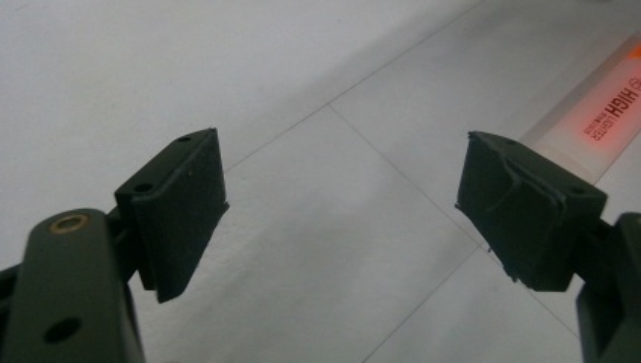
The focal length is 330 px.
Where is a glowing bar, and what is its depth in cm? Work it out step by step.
Position in the image: (594, 130)
Edges: (585, 96), (629, 142)
Size in pixels = √((629 - 585)² + (142 - 96)²) = 64 px
True size ≈ 2.6 cm
Distance from the camera = focal length × true size / size in pixels = 330 × 2.6 / 64 = 13.4 cm
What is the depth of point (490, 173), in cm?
7.6
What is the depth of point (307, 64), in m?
0.174
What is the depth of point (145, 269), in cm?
7.9
